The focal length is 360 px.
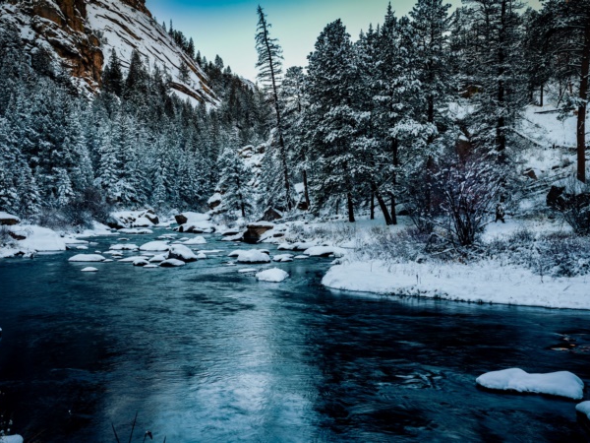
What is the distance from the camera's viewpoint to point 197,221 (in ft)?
160

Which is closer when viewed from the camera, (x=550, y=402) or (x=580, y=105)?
(x=550, y=402)

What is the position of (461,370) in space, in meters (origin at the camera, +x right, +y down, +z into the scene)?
(3.08, 2.77, 7.02)

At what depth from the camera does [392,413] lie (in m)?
5.62

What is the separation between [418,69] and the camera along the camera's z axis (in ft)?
73.5

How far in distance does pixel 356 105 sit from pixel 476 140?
7.81 meters

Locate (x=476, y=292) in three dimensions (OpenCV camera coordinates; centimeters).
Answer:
(563, 223, 1182)

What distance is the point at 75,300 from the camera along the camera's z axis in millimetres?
12343

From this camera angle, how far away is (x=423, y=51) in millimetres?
22327

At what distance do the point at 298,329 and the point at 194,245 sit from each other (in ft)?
64.6

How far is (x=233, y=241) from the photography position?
98.4 ft

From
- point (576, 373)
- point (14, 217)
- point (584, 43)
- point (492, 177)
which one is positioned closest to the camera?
point (576, 373)

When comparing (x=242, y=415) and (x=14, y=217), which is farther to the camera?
(x=14, y=217)

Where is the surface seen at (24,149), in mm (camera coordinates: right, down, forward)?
(-32512, -8672, 41404)

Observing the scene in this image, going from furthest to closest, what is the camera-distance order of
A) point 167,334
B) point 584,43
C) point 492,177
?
point 584,43 > point 492,177 > point 167,334

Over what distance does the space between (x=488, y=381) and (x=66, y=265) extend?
20.1 m

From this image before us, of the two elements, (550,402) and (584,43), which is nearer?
(550,402)

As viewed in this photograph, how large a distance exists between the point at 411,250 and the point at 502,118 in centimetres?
1119

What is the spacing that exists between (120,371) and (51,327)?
4.08 meters

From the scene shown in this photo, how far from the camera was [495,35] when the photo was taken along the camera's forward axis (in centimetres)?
2119

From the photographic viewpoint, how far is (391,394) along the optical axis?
6.19 meters

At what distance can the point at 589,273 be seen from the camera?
11599mm

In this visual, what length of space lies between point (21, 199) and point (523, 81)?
1620 inches
